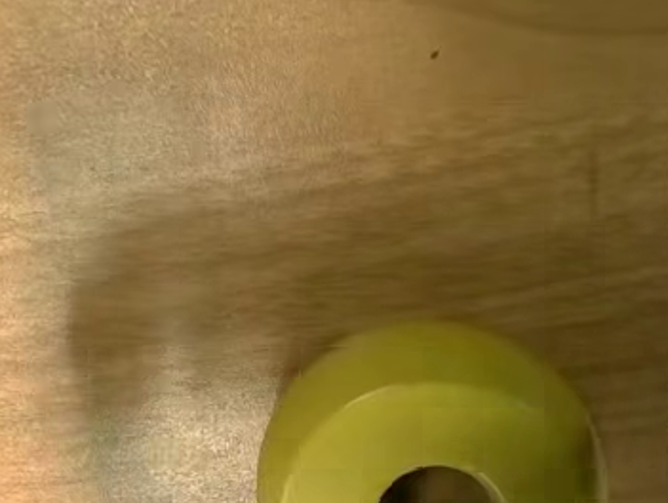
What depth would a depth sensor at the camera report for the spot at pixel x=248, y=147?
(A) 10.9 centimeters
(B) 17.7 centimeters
A

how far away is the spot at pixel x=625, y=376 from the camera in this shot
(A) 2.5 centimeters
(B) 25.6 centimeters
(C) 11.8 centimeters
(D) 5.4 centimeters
C

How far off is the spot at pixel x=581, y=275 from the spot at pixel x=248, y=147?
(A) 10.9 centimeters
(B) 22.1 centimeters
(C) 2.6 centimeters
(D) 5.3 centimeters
D

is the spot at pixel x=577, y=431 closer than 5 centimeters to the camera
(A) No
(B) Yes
A

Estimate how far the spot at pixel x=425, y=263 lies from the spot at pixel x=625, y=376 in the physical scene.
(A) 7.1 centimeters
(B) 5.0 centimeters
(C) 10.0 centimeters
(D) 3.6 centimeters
D

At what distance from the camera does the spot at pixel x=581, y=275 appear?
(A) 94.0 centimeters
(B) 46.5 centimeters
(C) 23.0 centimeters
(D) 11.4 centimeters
D

